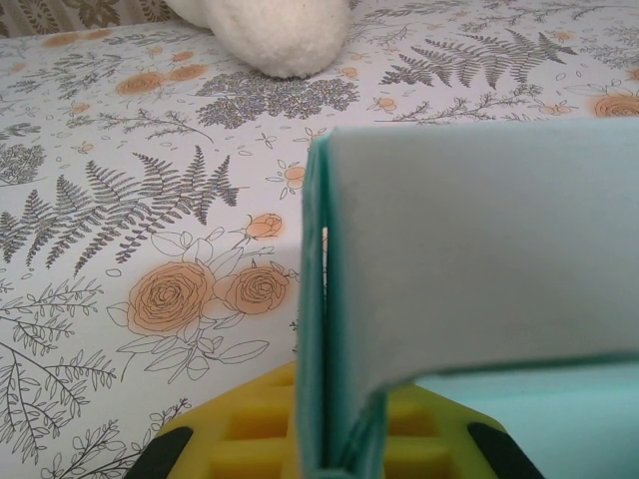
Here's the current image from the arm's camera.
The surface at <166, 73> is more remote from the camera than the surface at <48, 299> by 159 mm.
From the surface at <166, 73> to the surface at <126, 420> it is 301 mm.
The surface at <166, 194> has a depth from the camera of 229 mm.
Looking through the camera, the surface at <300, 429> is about 63 mm away.
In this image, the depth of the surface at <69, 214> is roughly 225 mm.
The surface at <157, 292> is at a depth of 181 mm.
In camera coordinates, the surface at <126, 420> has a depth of 143 mm.
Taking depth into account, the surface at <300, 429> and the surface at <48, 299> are 176 mm apart.
